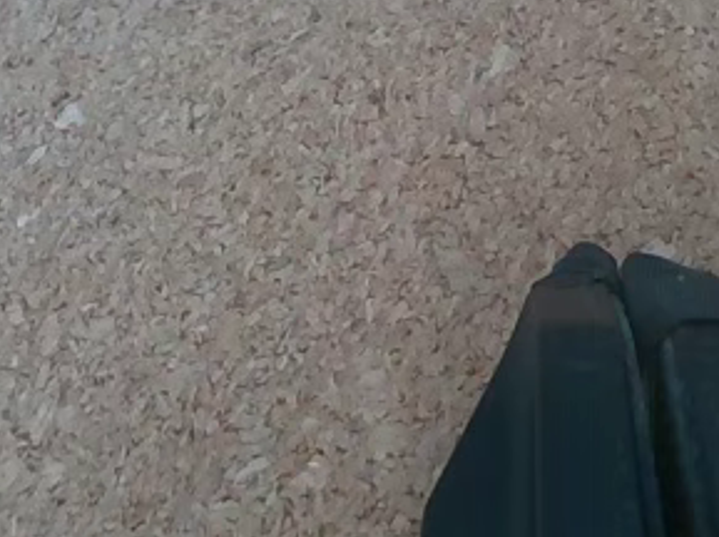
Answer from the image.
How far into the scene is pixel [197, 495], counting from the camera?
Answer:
4.2 inches
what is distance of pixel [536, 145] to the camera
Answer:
4.6 inches
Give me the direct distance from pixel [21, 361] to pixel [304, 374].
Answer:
1.4 inches
